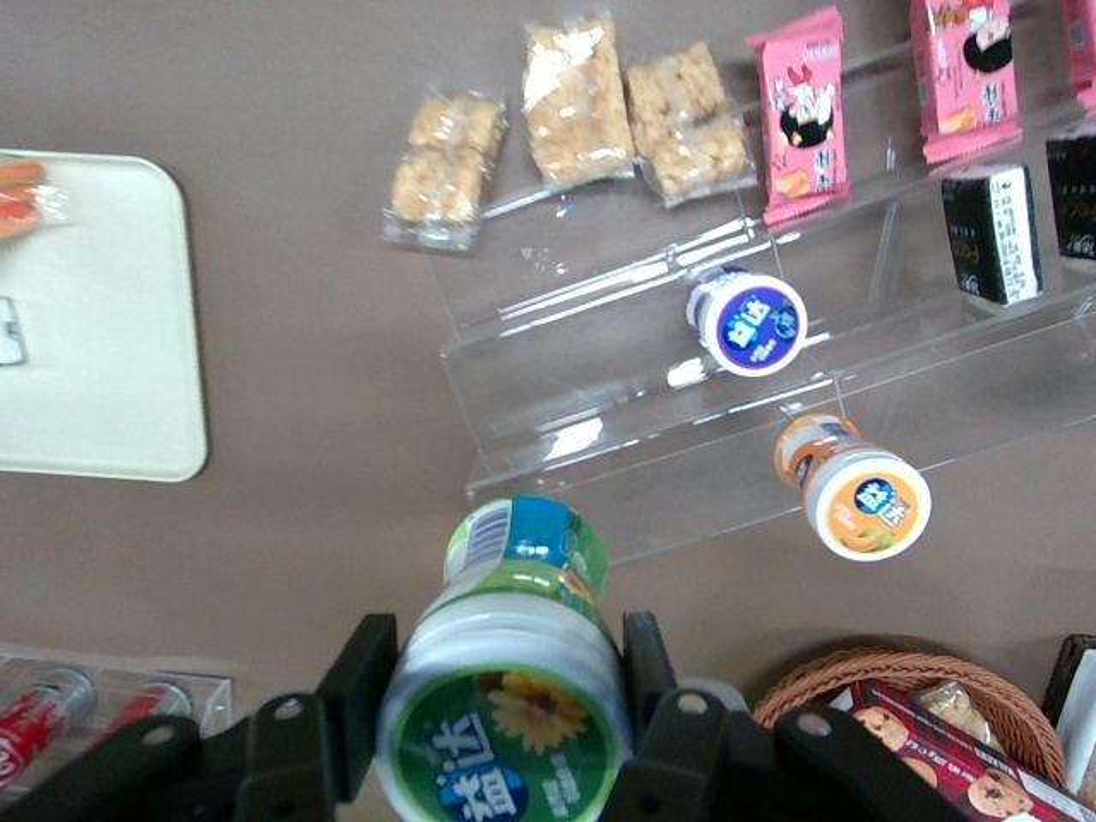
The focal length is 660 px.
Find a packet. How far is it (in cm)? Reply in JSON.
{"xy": [800, 52], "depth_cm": 41.1}
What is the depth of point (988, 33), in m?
0.40
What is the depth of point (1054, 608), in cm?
57.9
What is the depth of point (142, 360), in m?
0.55
